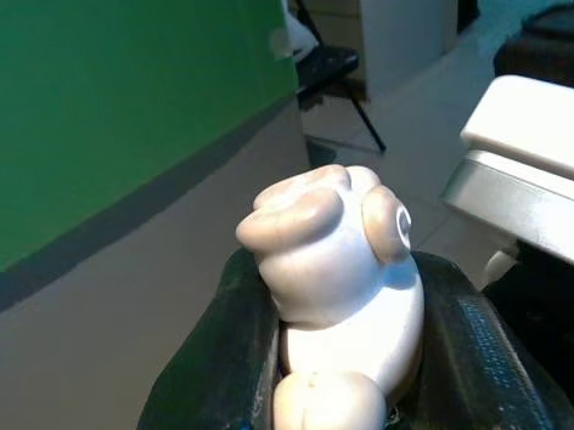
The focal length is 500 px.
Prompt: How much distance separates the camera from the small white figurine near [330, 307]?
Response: 7.3cm

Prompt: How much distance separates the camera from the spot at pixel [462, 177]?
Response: 9.2cm

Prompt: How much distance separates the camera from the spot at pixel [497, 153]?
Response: 9.2cm

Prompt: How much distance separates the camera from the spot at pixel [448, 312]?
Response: 7.3cm

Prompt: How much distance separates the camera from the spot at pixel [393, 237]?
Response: 7.6cm

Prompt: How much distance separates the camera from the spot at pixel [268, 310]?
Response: 7.5cm

